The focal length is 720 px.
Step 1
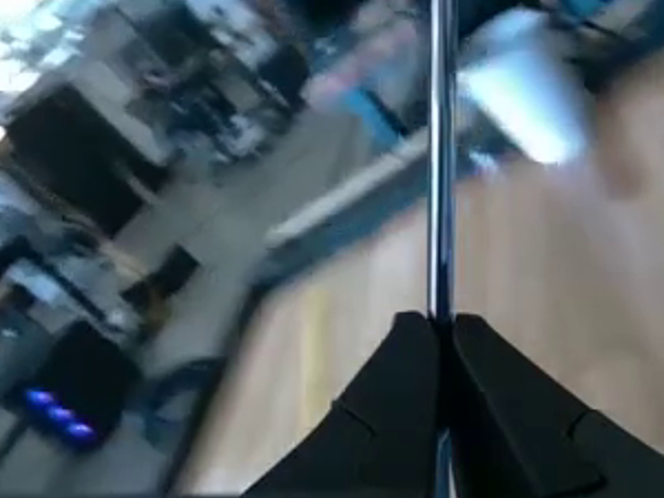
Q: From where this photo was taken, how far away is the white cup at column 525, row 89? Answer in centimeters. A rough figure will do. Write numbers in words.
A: Fifty-seven centimetres
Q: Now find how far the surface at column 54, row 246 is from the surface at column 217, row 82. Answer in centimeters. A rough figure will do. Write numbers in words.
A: One hundred fifty-eight centimetres
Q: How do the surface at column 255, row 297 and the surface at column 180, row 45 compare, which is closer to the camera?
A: The surface at column 255, row 297
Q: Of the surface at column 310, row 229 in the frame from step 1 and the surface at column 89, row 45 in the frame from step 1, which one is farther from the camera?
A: The surface at column 89, row 45 in the frame from step 1
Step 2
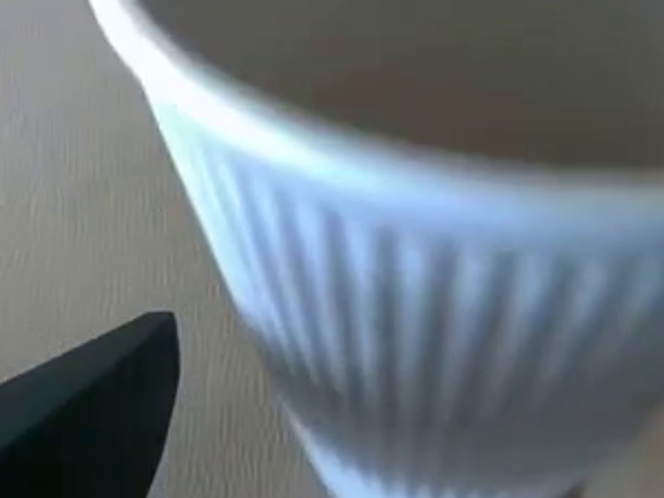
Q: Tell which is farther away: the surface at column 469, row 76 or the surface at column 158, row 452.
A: The surface at column 469, row 76
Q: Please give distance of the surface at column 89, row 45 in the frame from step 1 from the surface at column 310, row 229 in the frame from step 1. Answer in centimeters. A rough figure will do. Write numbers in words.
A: Four hundred forty-one centimetres
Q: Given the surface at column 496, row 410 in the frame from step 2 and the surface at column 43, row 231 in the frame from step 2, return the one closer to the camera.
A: The surface at column 496, row 410 in the frame from step 2
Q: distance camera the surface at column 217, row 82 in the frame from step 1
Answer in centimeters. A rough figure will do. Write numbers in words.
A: Five hundred twelve centimetres
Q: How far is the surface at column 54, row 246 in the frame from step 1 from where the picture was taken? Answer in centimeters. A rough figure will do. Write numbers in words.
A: Four hundred fifty-seven centimetres
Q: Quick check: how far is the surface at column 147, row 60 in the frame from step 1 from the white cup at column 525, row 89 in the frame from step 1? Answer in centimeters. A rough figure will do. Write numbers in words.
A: Four hundred seventy-one centimetres
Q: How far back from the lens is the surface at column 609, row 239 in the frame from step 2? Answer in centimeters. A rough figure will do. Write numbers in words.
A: Five centimetres
